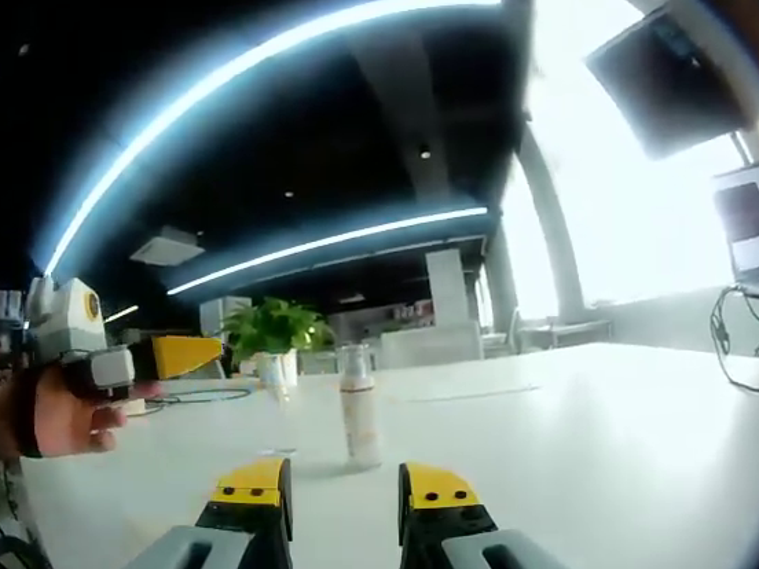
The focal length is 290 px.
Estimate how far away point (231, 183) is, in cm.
270.7
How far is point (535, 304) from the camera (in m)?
2.876
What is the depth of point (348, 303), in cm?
554.6
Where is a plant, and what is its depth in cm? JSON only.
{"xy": [277, 326], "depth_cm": 92.5}
